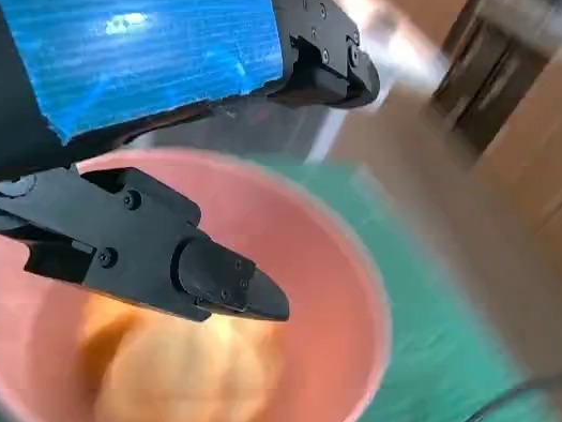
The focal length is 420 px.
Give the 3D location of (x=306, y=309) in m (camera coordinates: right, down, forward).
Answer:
(0.016, 0.060, 0.261)

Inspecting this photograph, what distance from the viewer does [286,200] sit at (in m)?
0.269

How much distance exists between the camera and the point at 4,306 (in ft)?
0.572

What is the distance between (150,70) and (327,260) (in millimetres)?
212

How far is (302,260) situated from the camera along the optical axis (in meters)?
0.269

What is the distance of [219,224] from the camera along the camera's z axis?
27.5 cm

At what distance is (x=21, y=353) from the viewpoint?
17.4cm

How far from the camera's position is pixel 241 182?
0.268m

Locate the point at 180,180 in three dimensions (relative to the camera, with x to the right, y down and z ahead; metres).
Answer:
(-0.061, -0.019, 0.257)

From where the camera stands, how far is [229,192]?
269 mm

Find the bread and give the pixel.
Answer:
[182,389]

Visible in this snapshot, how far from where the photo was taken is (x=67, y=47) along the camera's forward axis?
0.052m
